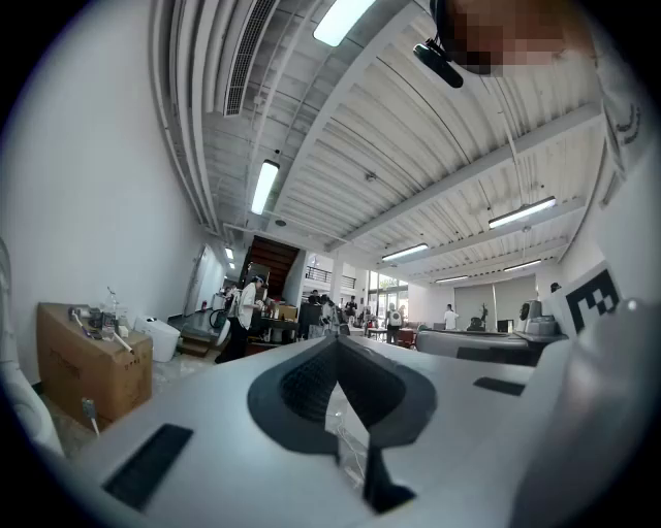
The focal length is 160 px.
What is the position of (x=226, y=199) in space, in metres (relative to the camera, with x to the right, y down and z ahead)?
(-1.996, -1.156, 2.483)

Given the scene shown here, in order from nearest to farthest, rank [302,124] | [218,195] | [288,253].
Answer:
[302,124] < [218,195] < [288,253]

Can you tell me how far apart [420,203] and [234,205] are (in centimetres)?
322.7

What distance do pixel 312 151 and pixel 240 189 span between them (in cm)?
146.7

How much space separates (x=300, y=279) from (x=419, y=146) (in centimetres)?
344.9

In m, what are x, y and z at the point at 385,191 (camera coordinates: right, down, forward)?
(0.749, -0.990, 2.039)

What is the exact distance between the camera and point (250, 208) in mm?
2754

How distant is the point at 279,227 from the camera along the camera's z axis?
3412 millimetres

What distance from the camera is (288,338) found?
3040 millimetres

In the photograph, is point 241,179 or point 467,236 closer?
point 241,179

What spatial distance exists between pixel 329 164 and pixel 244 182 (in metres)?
1.377

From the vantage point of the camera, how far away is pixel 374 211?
2.521 m

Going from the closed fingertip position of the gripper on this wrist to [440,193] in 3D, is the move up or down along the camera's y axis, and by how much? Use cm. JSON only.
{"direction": "up", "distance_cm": 89.6}

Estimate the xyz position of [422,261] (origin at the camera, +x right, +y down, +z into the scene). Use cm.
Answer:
(267.0, 1.8, 424.6)

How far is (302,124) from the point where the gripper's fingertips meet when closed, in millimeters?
1869

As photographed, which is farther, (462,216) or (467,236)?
(467,236)

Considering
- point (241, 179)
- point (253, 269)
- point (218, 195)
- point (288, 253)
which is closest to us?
point (241, 179)

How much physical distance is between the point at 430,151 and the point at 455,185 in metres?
0.506

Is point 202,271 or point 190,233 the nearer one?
point 190,233

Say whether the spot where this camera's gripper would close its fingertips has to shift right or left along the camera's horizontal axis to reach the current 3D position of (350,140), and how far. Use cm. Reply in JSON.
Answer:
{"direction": "right", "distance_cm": 18.0}

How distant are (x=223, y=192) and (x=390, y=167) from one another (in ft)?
8.911

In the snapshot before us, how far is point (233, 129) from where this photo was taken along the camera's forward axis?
1.253 meters

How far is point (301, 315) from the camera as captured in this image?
11.394 ft

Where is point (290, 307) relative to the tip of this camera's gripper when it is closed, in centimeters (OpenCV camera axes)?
(-89.4, 93.8, 302.1)

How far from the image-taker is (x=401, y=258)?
4.133m

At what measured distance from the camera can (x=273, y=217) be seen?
2816 mm

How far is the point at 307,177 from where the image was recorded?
1.972 metres
